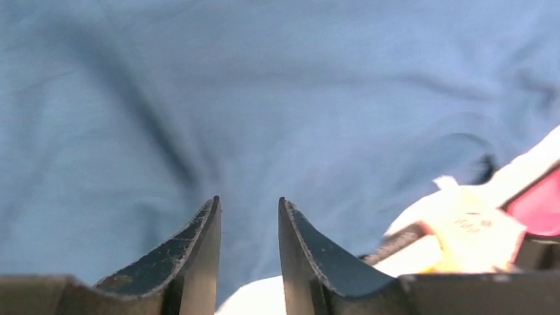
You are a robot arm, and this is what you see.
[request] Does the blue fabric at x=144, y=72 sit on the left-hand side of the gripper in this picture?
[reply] Yes.
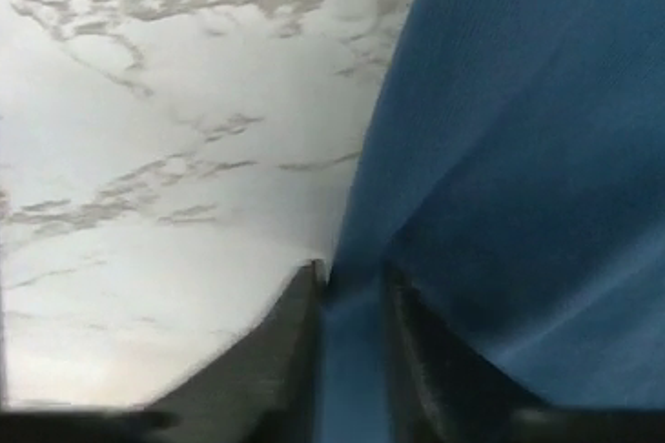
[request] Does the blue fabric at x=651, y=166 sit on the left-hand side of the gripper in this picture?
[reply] No.
